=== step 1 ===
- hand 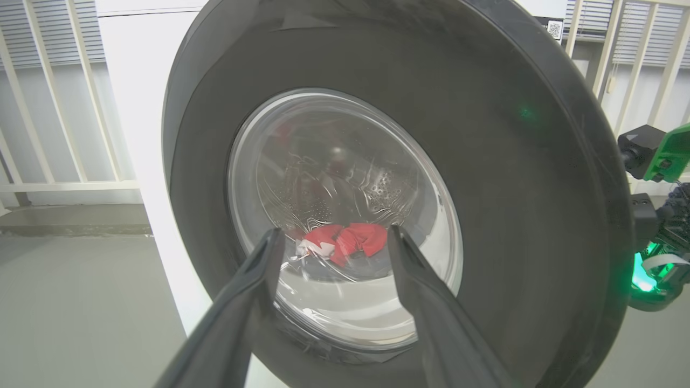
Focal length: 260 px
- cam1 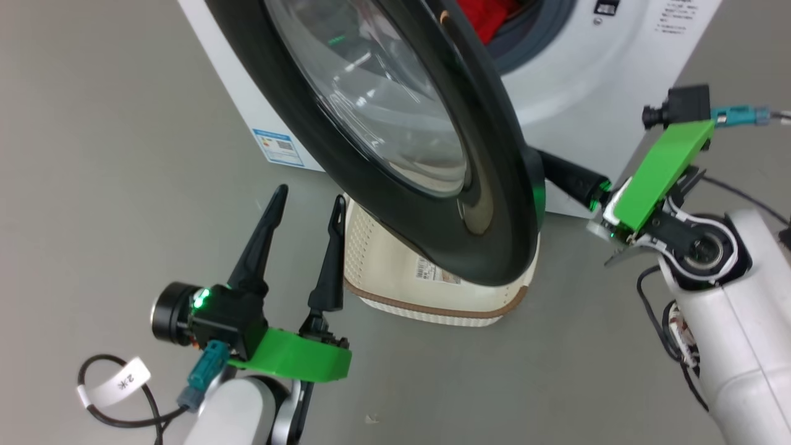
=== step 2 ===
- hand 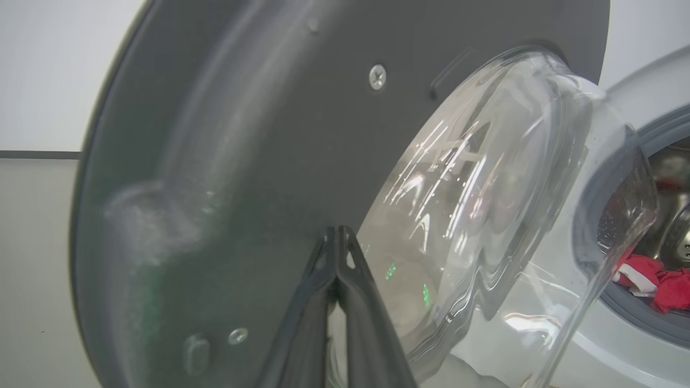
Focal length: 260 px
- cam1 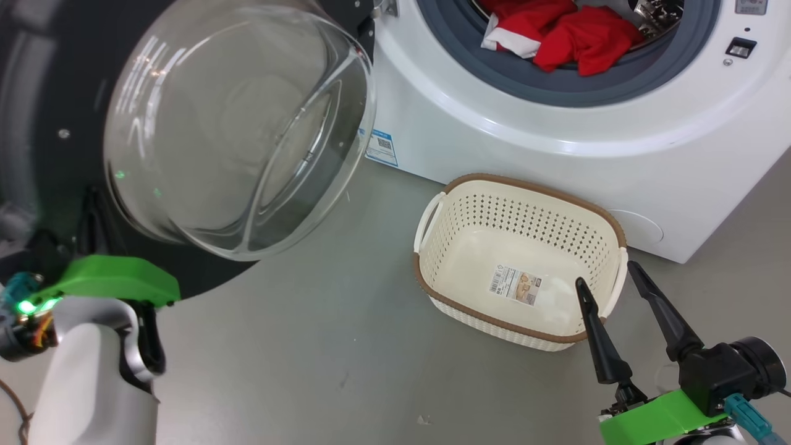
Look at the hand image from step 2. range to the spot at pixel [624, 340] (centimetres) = 38.4
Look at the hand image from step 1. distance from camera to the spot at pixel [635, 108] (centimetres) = 130.2
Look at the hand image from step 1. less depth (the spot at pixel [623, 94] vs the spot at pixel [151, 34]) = spot at pixel [151, 34]
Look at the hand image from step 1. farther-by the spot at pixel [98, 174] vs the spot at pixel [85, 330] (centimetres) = 52.0
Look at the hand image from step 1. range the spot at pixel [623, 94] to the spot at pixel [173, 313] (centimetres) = 226.7
